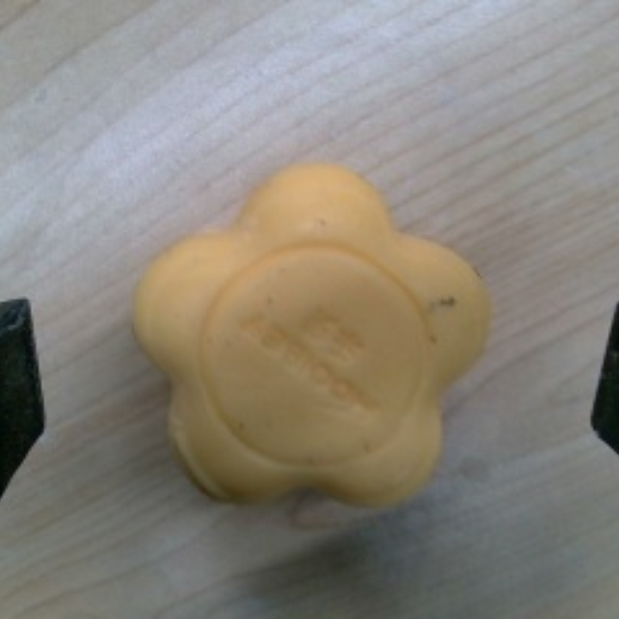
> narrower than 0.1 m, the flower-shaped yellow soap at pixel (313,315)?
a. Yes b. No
a. Yes
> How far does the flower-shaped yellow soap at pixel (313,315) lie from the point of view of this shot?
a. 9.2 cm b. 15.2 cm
a. 9.2 cm
